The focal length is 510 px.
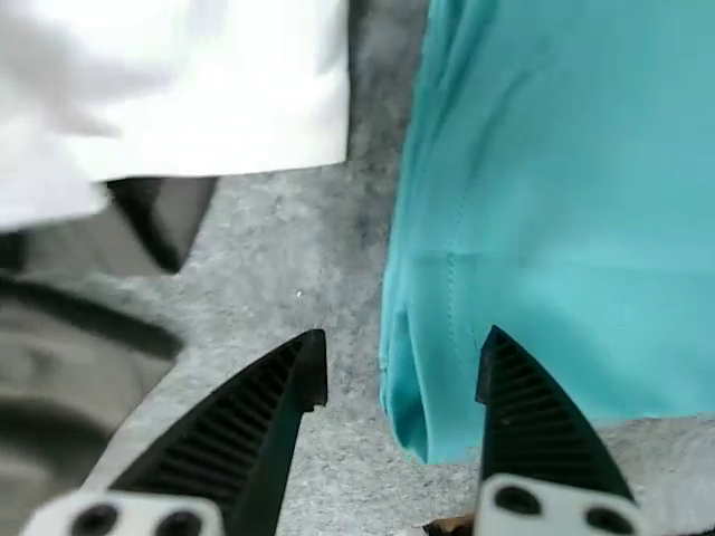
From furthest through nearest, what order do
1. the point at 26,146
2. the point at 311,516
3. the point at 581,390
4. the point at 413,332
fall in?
the point at 311,516, the point at 581,390, the point at 413,332, the point at 26,146

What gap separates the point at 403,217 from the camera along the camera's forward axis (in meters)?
0.122

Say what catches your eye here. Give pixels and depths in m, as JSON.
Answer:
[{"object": "folded white shirt", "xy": [225, 78], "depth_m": 0.089}]

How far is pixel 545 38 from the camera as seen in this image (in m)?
0.101

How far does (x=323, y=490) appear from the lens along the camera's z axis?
20.8 cm

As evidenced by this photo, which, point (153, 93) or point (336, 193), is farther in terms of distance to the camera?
point (336, 193)

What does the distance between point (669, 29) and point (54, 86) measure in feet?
0.379

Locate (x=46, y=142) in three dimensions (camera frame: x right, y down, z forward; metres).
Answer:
(-0.050, -0.020, 0.086)

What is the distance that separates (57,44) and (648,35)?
10.9cm

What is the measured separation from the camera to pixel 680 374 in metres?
0.163

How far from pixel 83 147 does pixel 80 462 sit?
10.7 cm

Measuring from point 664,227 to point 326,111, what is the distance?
0.099 metres

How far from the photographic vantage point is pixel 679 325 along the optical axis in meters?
0.160

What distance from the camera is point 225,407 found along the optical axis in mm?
101

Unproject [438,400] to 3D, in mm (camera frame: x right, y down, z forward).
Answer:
(24, 35, 131)

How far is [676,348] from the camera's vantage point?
162 millimetres

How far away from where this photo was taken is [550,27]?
0.326ft

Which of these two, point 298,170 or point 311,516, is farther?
point 311,516
